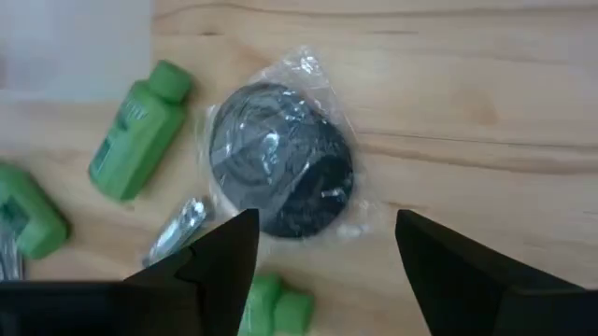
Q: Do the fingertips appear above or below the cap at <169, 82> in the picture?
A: below
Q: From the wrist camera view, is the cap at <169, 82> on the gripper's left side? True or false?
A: true
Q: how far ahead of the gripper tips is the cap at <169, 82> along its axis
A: about 9.5 cm
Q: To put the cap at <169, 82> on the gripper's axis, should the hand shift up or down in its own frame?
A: up
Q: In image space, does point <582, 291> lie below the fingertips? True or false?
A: true
